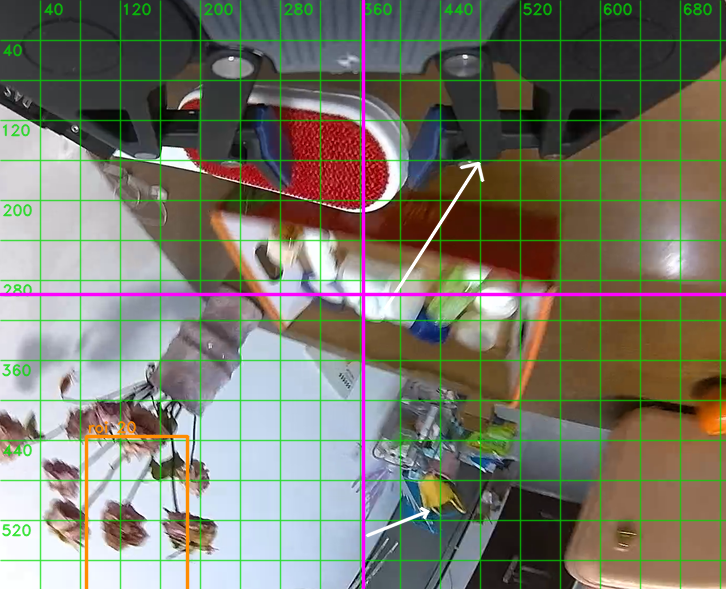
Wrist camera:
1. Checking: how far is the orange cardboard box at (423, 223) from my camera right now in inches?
11.8
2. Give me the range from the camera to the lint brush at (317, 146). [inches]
5.2
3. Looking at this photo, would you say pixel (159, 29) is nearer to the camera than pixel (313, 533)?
Yep
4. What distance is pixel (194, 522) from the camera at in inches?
15.7
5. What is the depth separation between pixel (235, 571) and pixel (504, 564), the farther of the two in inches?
88.7
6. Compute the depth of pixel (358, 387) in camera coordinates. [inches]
69.7
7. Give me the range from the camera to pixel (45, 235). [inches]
21.5
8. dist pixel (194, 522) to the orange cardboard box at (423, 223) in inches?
17.2
